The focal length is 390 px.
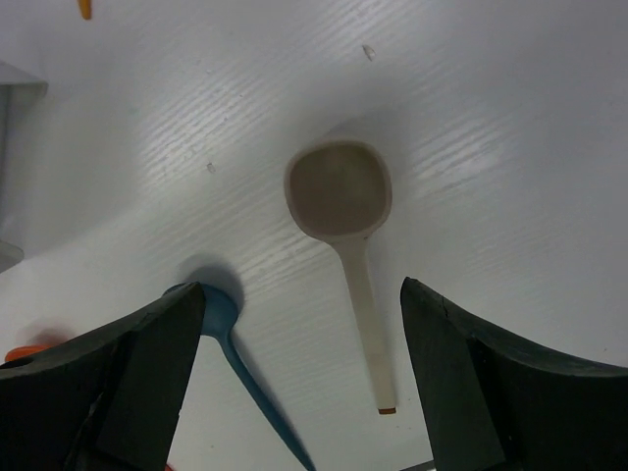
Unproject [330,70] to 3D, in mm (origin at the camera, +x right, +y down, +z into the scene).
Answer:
(6, -75, 172)

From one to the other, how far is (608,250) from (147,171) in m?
0.239

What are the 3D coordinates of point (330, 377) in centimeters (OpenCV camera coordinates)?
(0.9, 8.7, 24.2)

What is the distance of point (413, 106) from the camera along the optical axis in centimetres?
17.5

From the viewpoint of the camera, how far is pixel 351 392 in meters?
0.245

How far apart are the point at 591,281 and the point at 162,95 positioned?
0.237 m

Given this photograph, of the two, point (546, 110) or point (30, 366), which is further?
point (546, 110)

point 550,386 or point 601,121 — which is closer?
point 550,386

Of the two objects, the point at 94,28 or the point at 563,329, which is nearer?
the point at 94,28

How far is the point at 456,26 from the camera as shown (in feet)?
0.529

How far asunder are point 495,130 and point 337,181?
0.252ft

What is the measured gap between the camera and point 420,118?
0.580 feet

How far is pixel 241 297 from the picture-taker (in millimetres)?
222

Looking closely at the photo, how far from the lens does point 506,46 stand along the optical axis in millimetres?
163

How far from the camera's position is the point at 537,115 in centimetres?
17.3

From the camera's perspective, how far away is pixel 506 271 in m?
0.204

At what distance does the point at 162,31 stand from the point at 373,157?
0.358 ft

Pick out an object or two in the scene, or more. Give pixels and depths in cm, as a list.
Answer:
- beige spoon (340, 191): 17.3 cm
- blue spoon (224, 316): 22.0 cm
